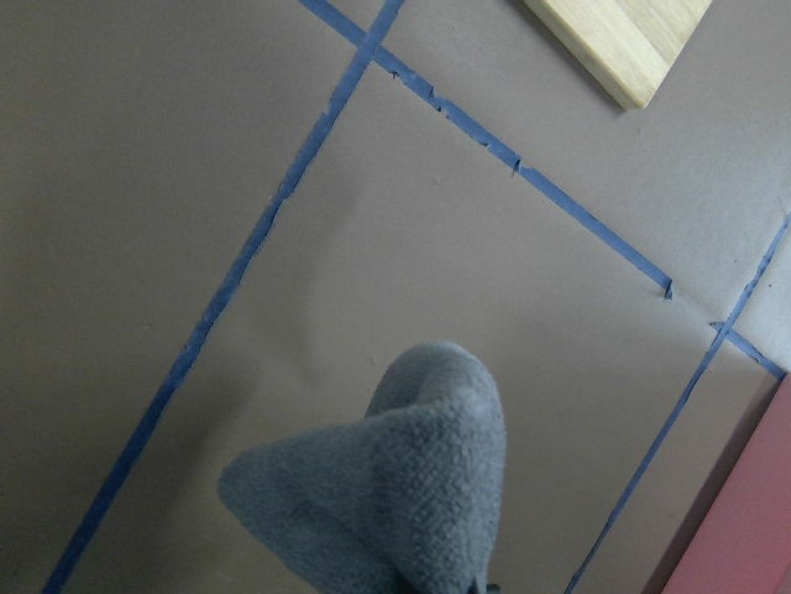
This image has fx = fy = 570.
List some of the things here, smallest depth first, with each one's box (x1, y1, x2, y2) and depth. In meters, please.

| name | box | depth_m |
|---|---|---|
| wooden board | [524, 0, 711, 109] | 0.384 |
| pink box | [664, 377, 791, 594] | 0.500 |

